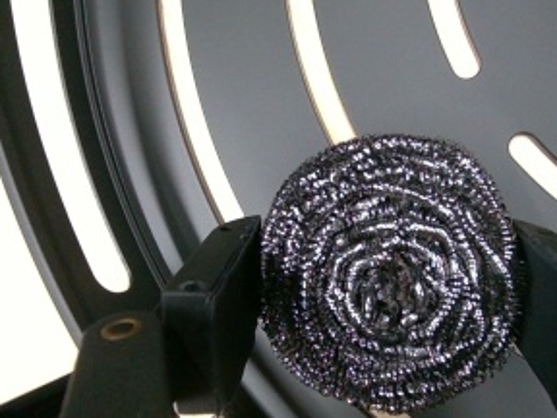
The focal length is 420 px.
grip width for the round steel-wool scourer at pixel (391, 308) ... 0.043 m
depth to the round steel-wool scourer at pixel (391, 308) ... 0.068 m
